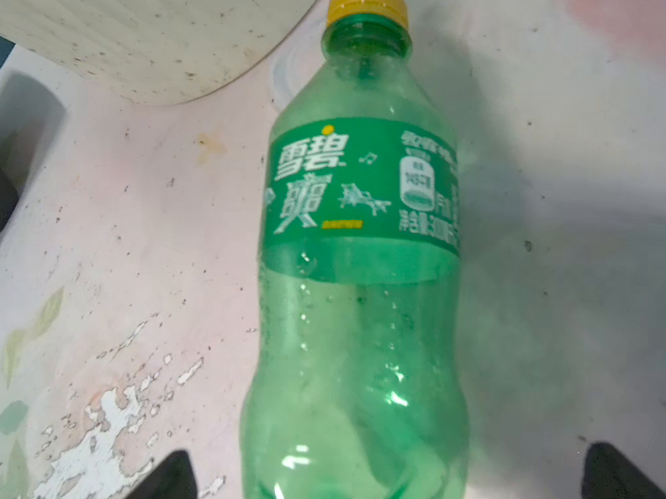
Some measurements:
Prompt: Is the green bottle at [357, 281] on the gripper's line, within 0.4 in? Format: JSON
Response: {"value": false}

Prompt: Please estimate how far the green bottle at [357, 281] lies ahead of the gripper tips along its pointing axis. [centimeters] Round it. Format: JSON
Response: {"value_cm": 3}

